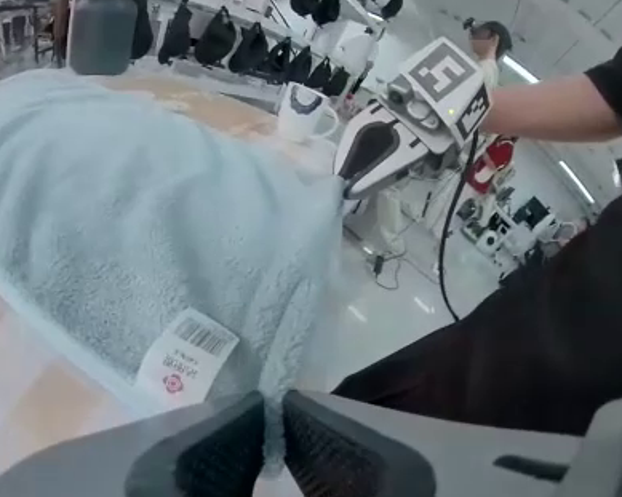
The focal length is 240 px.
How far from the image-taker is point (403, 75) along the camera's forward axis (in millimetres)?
228

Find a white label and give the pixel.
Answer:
[184, 357]

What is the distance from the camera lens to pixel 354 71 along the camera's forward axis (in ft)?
6.16

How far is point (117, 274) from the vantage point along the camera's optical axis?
114 mm

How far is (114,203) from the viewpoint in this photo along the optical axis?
5.42 inches

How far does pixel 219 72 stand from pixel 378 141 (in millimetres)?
1198

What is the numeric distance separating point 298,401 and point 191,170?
21.4 cm

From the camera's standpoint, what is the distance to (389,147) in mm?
270

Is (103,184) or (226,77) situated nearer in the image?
(103,184)

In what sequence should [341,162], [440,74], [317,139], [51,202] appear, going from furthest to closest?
[317,139], [341,162], [440,74], [51,202]

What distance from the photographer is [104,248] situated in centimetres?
11.8

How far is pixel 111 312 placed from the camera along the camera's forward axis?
103 millimetres

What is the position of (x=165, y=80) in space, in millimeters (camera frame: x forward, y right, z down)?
(451, -325, -412)

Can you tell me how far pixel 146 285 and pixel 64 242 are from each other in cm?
6.9

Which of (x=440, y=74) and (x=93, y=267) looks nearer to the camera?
(x=93, y=267)

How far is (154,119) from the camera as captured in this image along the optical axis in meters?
0.25

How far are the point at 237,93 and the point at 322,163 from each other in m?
1.14

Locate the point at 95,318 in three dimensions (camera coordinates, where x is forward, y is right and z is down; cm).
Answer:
(9.7, -11.8, 3.7)
